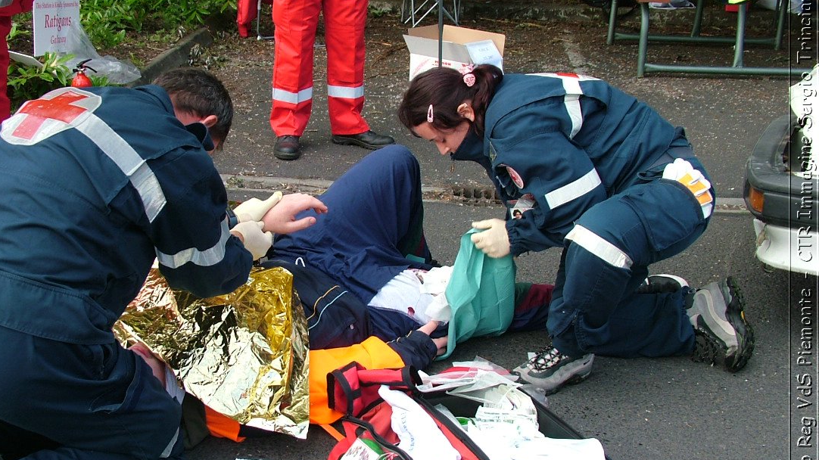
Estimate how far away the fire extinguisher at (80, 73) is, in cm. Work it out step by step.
Endpoints: (82, 60), (82, 88)
True size ≈ 15.2 cm
Size in the image = 88 - 60 = 28 px
Focal length ≈ 870 px
Depth = focal length * true size / size in the image = 870 * 15.2 / 28 = 472.3 cm
